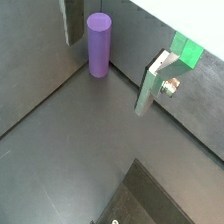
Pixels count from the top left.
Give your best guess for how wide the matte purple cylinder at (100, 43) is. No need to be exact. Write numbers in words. Five centimetres
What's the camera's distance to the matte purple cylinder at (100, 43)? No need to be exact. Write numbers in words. Thirty-two centimetres
